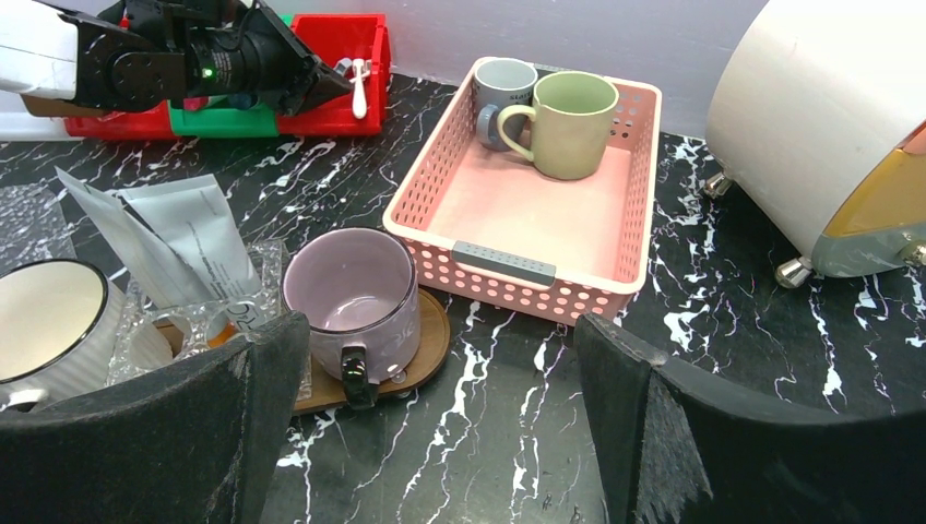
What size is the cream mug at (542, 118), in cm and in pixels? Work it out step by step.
Real size ≈ 11.4 cm
Edges: (503, 109), (609, 134)
Apparent size = sqrt((609 - 503)^2 + (134 - 109)^2) = 109 px
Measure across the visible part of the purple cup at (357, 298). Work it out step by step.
Real size ≈ 11.2 cm
Edges: (325, 233), (396, 374)
Apparent size = sqrt((396 - 325)^2 + (374 - 233)^2) = 158 px
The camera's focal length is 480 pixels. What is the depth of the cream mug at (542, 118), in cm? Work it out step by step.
Distance from the camera = focal length * real size / apparent size = 480 * 11.4 / 109 = 50.2 cm
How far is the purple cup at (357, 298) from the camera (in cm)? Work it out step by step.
Distance from the camera = focal length * real size / apparent size = 480 * 11.2 / 158 = 34.0 cm
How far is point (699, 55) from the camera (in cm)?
54.4
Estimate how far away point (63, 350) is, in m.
0.269
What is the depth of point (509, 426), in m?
0.366
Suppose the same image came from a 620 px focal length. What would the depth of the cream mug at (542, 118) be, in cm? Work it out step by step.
Distance from the camera = focal length * real size / apparent size = 620 * 11.4 / 109 = 64.8 cm
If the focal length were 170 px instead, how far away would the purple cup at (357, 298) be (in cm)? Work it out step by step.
Distance from the camera = focal length * real size / apparent size = 170 * 11.2 / 158 = 12.1 cm
